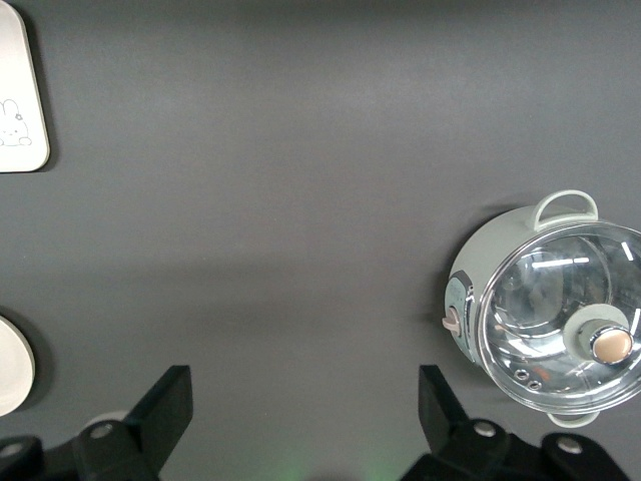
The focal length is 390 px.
checking depth order, the spot at x=579, y=169 or the spot at x=354, y=452 nearer the camera?

the spot at x=579, y=169

Do you think the spot at x=294, y=446 or the spot at x=519, y=75 is closer to the camera?

the spot at x=519, y=75

Could you estimate how far the spot at x=329, y=361 is from the camera? No need to be exact.

0.61 meters

The spot at x=142, y=227 — depth? No need to be exact.

0.57 meters

Estimate how far from the lens the spot at x=344, y=298 is. No need to be exact.

0.59 meters

